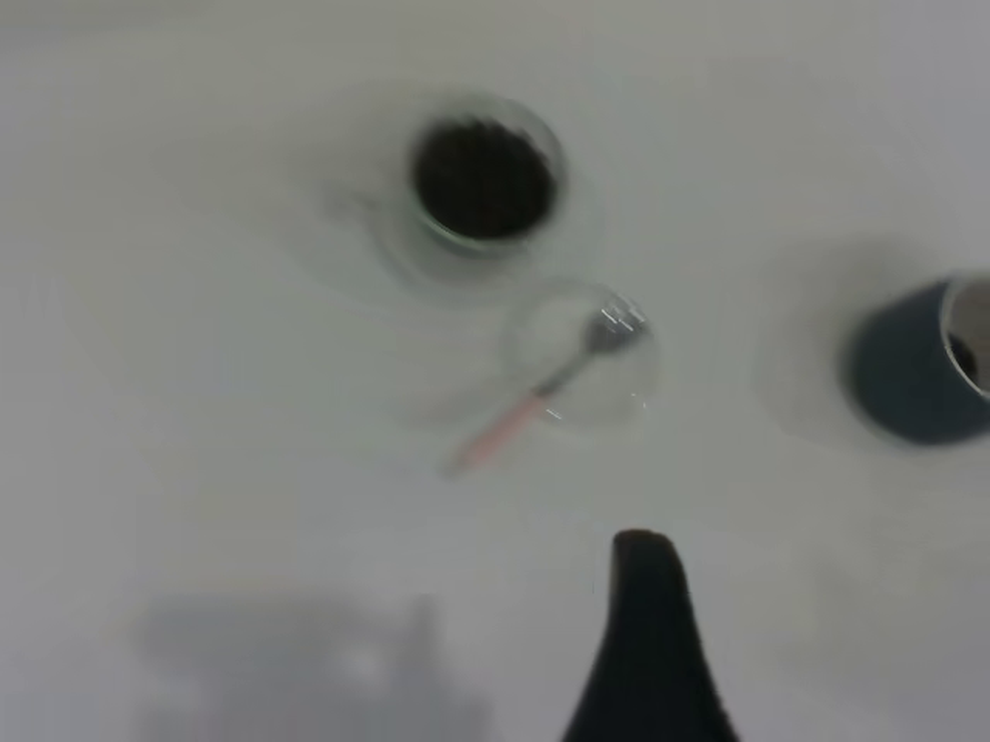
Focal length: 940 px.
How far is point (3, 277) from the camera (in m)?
0.495
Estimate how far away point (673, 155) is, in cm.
58.6
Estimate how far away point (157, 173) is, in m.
0.525
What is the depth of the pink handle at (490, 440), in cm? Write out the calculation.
Actual span: about 6.4 cm
Endpoints: (455, 470), (541, 397)
Span in pixels = sqrt((541 - 455)^2 + (470 - 397)^2) = 113 px
Depth = focal length * actual span / span in pixels = 940 * 6.4 / 113 = 53.2 cm
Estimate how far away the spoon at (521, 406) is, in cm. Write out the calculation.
Actual span: about 14.3 cm
Endpoints: (452, 464), (638, 309)
Span in pixels = sqrt((638 - 452)^2 + (464 - 309)^2) = 242 px
Depth = focal length * actual span / span in pixels = 940 * 14.3 / 242 = 55.5 cm
